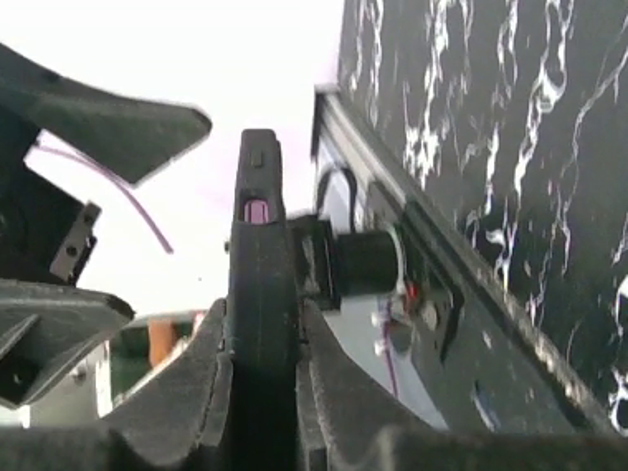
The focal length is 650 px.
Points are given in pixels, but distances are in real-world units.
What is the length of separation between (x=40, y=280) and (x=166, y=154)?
0.080m

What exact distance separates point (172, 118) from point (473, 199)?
0.252m

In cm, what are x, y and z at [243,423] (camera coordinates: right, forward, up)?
(-1.2, 10.7, -3.1)

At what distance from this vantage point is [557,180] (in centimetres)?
36.3

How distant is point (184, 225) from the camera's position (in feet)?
2.796

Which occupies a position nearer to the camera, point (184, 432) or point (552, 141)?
point (184, 432)

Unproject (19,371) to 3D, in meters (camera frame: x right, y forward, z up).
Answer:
(-0.119, 0.255, -0.055)

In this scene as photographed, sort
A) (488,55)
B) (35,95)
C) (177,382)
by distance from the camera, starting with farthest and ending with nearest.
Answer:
(488,55) > (35,95) > (177,382)

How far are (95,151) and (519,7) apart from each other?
257 mm

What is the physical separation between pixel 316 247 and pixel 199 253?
0.389m

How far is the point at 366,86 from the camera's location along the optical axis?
65.3 cm

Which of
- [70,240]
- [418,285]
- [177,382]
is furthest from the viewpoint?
[418,285]

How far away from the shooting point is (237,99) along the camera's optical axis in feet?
2.575

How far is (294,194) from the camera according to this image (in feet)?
2.871

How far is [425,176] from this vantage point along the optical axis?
1.744 ft

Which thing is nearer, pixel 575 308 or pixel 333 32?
pixel 575 308

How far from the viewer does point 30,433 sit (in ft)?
0.110

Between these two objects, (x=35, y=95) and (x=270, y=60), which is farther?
(x=270, y=60)

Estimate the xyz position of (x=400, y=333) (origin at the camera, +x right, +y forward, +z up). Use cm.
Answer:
(8.0, 61.0, -9.0)

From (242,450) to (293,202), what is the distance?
30.63 inches

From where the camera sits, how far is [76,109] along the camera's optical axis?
283mm

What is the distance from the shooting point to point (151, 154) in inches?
11.65

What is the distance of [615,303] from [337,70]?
0.491 metres
